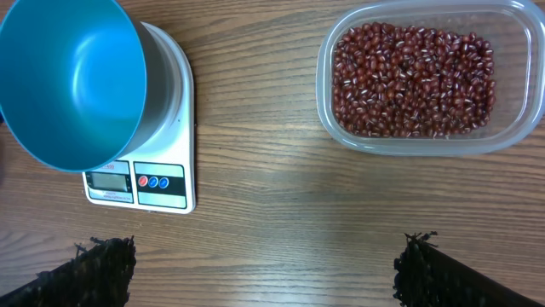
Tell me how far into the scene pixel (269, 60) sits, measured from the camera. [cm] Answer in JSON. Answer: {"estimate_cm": 30.5}
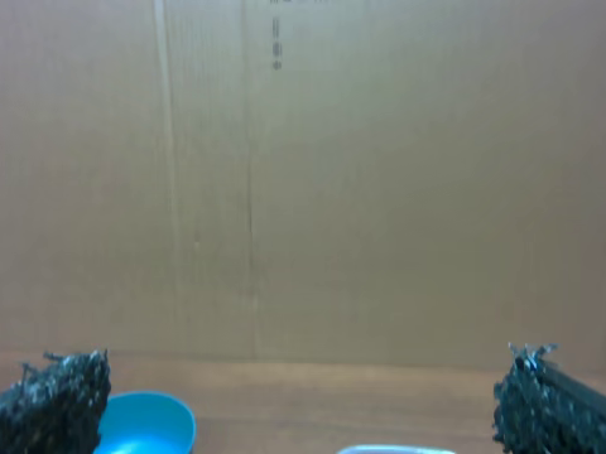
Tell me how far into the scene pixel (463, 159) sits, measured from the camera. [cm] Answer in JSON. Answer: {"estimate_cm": 63.3}
